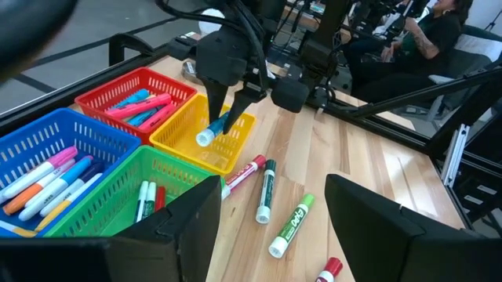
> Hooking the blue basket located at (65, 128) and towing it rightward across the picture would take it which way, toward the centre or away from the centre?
Toward the centre.
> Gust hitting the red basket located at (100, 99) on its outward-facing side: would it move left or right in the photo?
Right.
